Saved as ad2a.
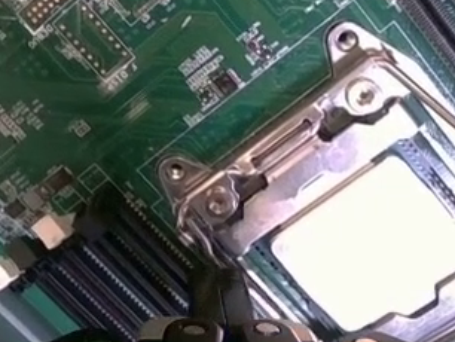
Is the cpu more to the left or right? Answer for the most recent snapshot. Right
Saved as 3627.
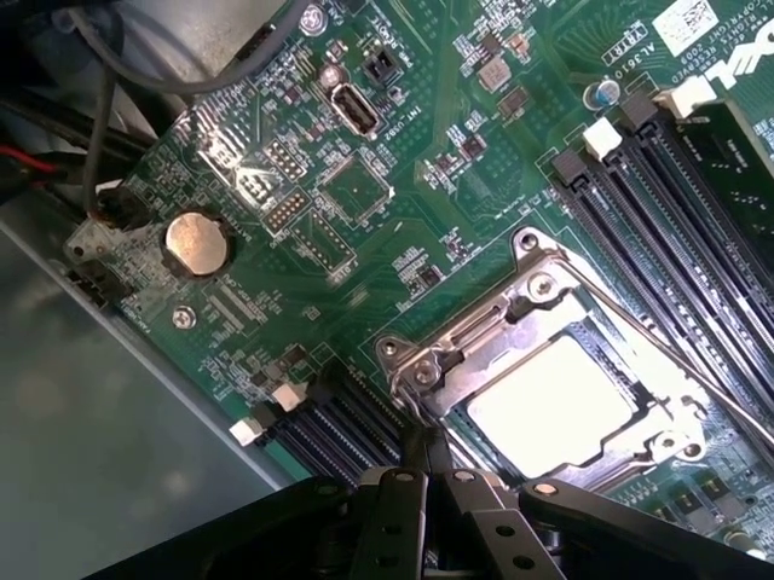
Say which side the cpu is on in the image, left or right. Right
